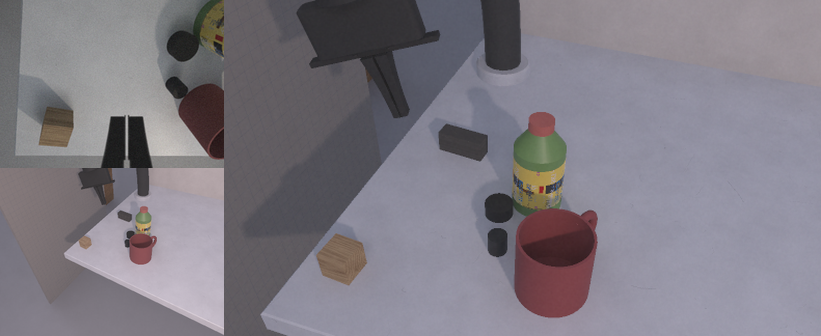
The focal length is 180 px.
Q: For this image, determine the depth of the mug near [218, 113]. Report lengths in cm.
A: 22.3 cm
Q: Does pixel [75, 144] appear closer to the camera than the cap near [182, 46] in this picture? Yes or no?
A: no
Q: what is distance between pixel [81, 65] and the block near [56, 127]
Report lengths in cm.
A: 8.0 cm
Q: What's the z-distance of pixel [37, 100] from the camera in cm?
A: 23.3 cm
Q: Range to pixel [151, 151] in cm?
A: 33.3 cm
